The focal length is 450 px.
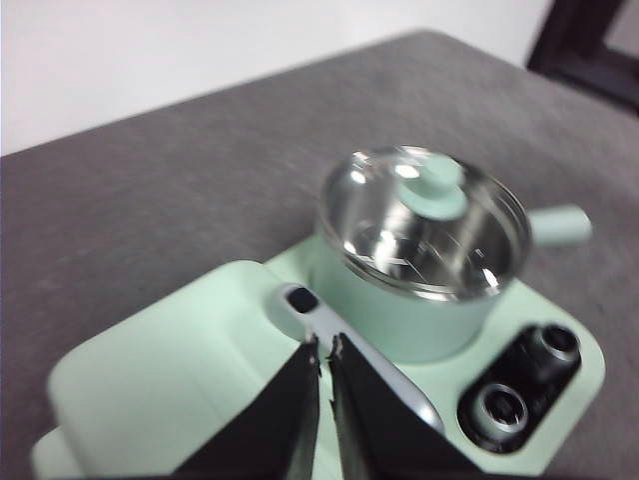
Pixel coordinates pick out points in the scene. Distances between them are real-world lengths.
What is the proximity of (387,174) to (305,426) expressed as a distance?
11.80 inches

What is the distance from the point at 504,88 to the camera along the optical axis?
81.4 centimetres

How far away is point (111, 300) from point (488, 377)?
0.337 m

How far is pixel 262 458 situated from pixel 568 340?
350 millimetres

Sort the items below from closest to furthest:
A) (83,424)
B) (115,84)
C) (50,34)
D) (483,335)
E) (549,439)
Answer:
1. (83,424)
2. (549,439)
3. (483,335)
4. (50,34)
5. (115,84)

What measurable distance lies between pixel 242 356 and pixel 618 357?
0.365 meters

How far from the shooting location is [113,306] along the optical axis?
16.61 inches

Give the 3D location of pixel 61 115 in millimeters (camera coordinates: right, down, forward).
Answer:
(-338, -159, 581)

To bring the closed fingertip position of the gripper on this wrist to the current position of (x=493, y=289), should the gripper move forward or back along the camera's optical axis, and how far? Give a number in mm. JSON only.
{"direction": "forward", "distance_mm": 175}

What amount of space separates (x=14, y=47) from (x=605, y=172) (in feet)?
2.543

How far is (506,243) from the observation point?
0.360 metres

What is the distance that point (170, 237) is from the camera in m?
0.489

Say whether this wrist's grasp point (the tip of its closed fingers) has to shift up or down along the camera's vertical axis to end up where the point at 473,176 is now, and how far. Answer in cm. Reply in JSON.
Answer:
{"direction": "up", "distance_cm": 8.4}

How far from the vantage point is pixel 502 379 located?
1.124 feet

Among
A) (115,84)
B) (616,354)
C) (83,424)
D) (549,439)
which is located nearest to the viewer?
(83,424)

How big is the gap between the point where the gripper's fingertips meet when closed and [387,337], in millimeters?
213

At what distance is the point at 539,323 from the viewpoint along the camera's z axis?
1.269ft

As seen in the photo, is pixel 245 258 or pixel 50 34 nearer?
pixel 245 258

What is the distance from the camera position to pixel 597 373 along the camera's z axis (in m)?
0.358

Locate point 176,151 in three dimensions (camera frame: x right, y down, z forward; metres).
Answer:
(-0.197, -0.117, 0.597)

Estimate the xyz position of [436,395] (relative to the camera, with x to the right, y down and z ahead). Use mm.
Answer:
(80, 113, 333)

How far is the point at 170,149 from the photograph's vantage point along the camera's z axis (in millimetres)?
597

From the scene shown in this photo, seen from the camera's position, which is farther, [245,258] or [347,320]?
[245,258]

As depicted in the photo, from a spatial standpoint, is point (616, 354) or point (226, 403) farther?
point (616, 354)

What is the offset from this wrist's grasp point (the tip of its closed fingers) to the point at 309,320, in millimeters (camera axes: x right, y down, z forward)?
(-12, 20, 157)

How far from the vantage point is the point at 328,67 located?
2.652ft

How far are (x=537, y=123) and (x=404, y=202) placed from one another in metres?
0.535
